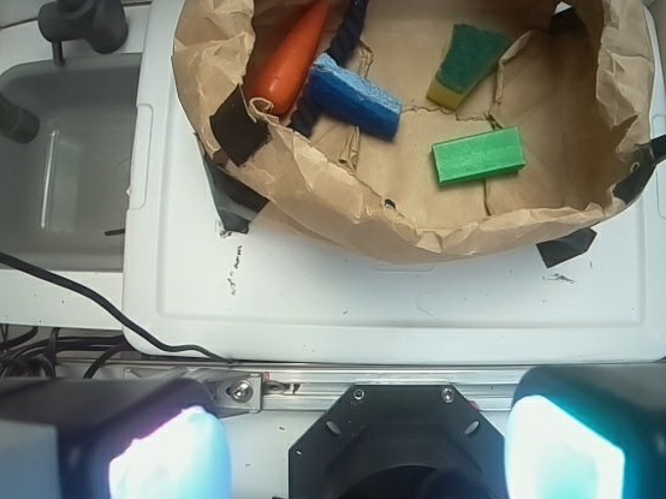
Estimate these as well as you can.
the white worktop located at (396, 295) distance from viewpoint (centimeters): 28.1
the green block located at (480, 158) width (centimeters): 3.1
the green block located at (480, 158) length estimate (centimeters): 6.1
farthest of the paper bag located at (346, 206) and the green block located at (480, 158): green block
